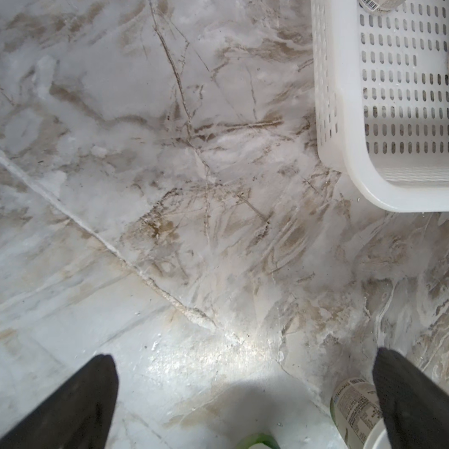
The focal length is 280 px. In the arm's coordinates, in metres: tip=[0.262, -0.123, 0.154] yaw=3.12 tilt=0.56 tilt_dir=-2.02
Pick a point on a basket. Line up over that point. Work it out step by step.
Basket: at (390, 104)
Where the gripper would land: (202, 276)
Offset right in the picture: about 0.175 m
Offset up in the picture: about 0.144 m
Picture right, in the arm's axes = (cos(yaw), sin(yaw)) = (cos(3.12), sin(3.12)) = (-1.000, 0.022)
Picture up, in the arm's axes = (-sin(yaw), cos(yaw)) = (-0.022, -1.000)
Move = offset right * picture right + offset up * picture up = 0.175 * (-1.000, 0.022) + 0.144 * (-0.022, -1.000) = (-0.178, -0.140) m
Target = tip + move = (0.262, -0.123) + (-0.178, -0.140) = (0.084, -0.263) m
Distance to move = sqrt((-0.178)^2 + (-0.140)^2) = 0.226 m
Lined up already (within 0.02 m)? 0.226 >= 0.02, so no
